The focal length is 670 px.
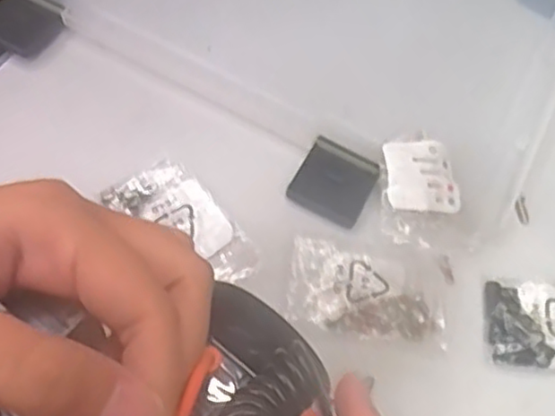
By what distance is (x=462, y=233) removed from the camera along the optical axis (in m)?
0.334

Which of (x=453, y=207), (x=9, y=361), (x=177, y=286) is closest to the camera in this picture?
(x=9, y=361)

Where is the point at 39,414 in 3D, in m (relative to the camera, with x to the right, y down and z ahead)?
(-0.051, 0.044, 0.140)

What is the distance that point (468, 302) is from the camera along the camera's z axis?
32.2cm

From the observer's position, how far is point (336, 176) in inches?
13.51

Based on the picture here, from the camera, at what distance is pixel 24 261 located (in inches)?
6.60

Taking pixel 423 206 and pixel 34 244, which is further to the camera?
pixel 423 206

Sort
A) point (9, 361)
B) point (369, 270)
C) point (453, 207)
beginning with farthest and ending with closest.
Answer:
point (453, 207), point (369, 270), point (9, 361)

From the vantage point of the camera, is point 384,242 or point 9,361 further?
point 384,242

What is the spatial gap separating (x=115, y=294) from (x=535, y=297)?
22.0 cm

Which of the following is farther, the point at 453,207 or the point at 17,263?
the point at 453,207

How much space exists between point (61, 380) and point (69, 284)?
36 mm

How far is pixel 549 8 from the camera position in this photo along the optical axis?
16.37 inches

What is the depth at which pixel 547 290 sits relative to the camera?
32.1 centimetres

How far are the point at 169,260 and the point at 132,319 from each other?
23mm

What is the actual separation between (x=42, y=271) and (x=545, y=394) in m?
0.235

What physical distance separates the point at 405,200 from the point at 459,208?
30 mm

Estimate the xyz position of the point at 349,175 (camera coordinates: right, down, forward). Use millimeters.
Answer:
(36, -17, 342)

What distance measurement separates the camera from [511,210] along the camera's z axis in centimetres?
34.6

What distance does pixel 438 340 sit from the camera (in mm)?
309

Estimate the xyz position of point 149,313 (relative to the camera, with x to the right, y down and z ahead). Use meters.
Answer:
(-0.034, 0.028, 0.174)

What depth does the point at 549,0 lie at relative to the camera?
42.0cm

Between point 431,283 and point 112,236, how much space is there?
186 millimetres
